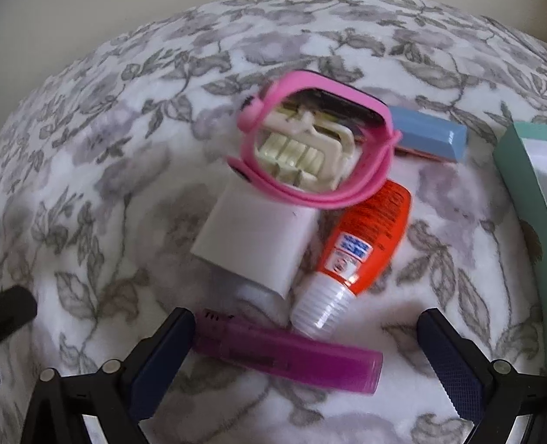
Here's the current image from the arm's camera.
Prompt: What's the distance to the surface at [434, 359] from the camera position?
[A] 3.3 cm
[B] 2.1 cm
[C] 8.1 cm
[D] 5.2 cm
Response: [C]

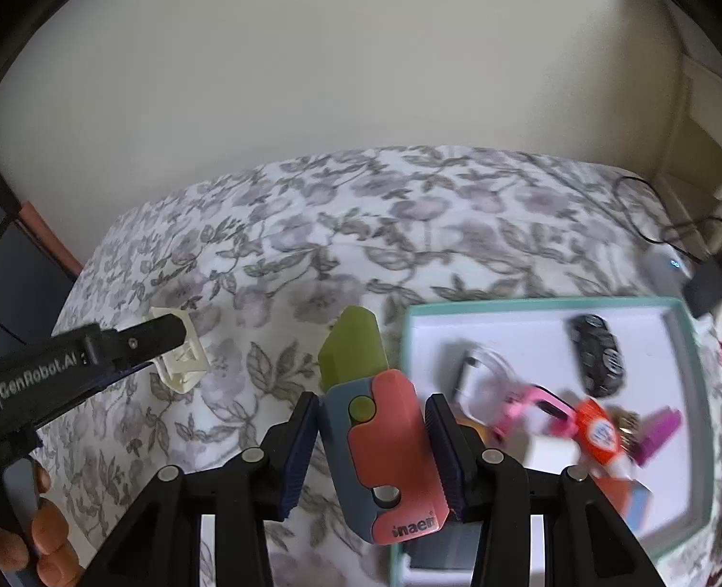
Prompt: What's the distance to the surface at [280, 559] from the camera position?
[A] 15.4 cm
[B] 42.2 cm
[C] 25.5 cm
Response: [A]

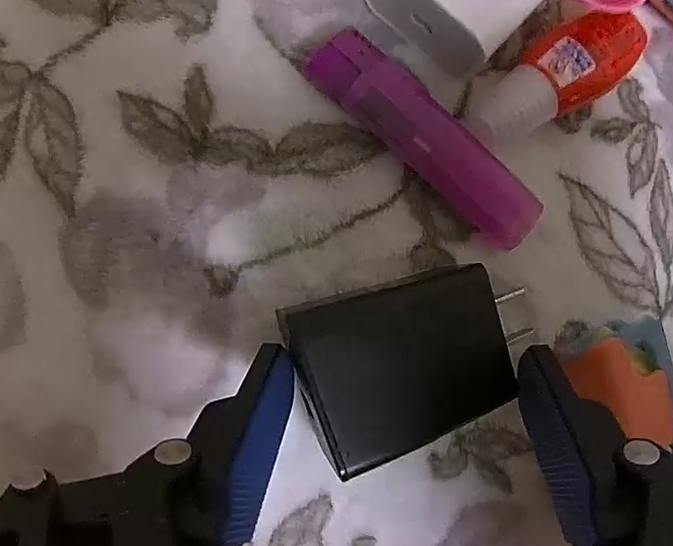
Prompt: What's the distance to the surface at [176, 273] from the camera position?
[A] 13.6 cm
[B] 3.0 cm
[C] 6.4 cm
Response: [A]

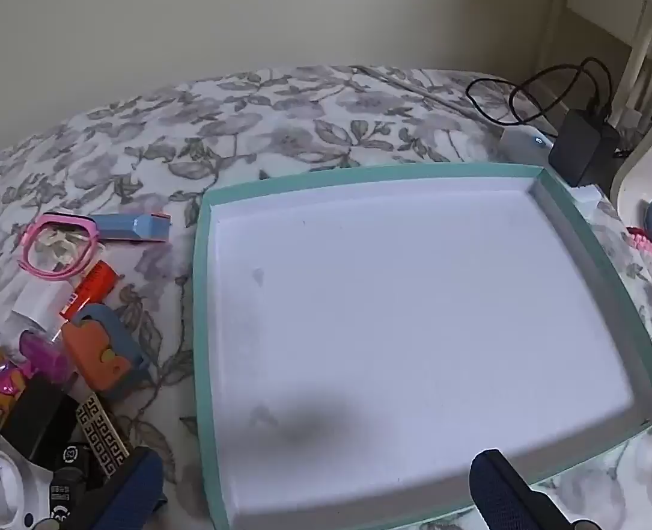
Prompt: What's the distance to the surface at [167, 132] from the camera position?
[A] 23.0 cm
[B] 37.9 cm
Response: [B]

